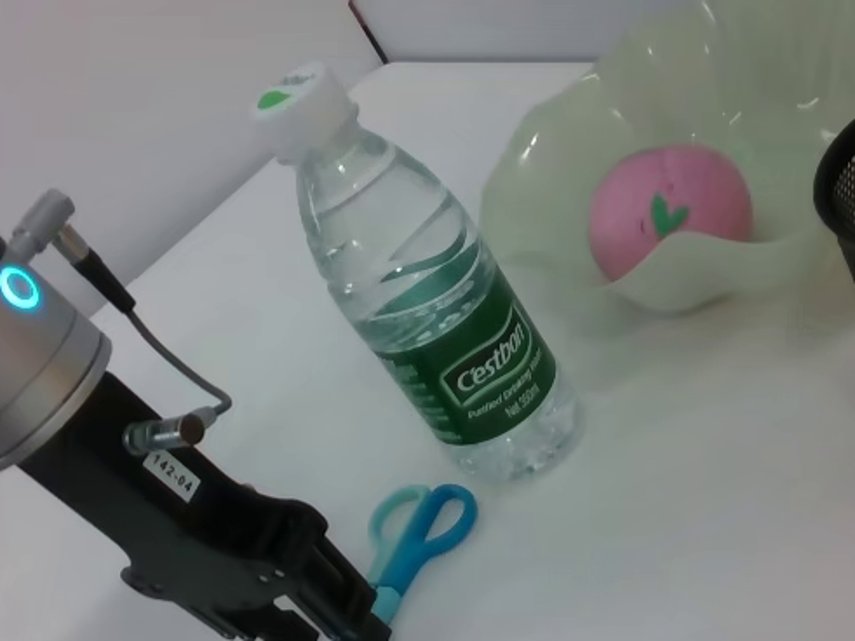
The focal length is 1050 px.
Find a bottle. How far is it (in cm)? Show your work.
Pixel: (441, 331)
Edges: (287, 75), (534, 471)
Apparent size = sqrt((534 - 287)^2 + (471 - 75)^2) = 467 px
True size ≈ 17.9 cm
Distance = focal length * true size / apparent size = 1050 * 17.9 / 467 = 40.2 cm
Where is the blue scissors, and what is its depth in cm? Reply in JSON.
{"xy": [390, 561], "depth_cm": 42.4}
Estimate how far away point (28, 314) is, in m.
0.286
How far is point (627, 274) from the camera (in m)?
0.405
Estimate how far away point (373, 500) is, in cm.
47.4
